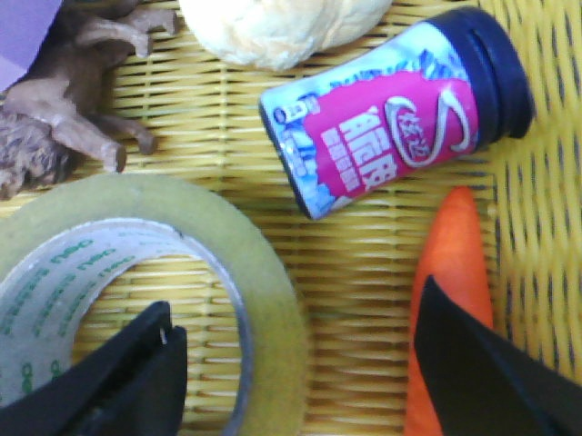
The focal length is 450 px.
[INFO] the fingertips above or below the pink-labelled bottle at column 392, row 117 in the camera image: below
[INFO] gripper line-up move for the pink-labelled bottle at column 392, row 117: 1.2 inches right; 1.9 inches up
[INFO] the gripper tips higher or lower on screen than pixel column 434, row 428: higher
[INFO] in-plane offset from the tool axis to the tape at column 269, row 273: 0.3 inches left; 0.3 inches up
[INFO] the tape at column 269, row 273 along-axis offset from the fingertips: 0.6 inches
